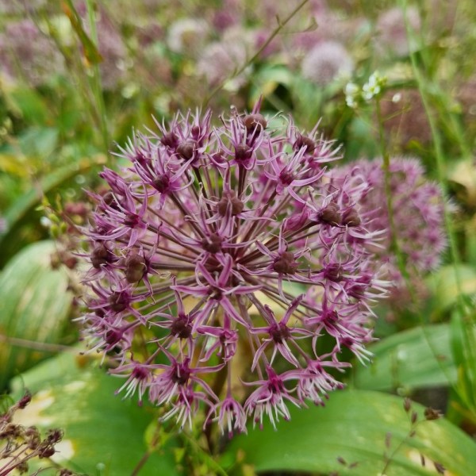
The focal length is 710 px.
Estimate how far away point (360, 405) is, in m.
0.202
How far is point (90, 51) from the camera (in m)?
0.202
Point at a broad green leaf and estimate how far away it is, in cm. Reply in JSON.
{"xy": [409, 360], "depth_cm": 24.1}
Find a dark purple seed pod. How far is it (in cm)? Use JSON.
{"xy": [135, 268], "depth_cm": 16.1}
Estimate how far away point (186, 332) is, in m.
0.162
